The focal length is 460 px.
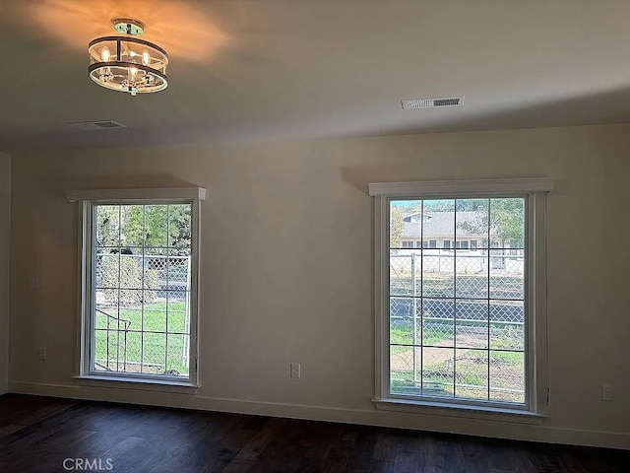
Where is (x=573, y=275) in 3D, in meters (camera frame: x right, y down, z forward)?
(1.98, 0.30, 3.54)

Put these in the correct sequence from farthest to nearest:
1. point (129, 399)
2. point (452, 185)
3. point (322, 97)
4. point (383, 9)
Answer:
point (129, 399)
point (452, 185)
point (322, 97)
point (383, 9)

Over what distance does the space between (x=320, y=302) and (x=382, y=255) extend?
0.67m

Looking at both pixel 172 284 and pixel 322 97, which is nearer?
pixel 322 97

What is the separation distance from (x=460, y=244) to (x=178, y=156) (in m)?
2.64

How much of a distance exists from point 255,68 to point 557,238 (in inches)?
104

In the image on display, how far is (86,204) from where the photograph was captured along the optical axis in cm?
453

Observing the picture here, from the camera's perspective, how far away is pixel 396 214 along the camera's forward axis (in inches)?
154

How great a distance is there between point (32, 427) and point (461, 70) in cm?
417

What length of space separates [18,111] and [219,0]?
88.0 inches

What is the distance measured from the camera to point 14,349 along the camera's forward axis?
15.3 ft

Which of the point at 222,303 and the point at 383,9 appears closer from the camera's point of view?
the point at 383,9

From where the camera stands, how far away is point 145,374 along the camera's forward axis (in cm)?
442

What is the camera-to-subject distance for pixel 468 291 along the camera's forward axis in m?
3.80

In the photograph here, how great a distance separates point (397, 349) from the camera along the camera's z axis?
3912 millimetres

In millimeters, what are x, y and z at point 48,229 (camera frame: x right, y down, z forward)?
(-2648, -73, 4602)

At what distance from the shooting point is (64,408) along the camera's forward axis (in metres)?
4.25

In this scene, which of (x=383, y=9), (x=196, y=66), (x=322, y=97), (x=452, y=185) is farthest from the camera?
(x=452, y=185)

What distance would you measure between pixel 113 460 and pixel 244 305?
5.01ft

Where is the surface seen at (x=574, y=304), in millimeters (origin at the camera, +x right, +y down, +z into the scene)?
(1983, 523, 3537)

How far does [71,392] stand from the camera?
14.9 feet

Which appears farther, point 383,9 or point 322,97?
point 322,97

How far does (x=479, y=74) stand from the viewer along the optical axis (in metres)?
2.46
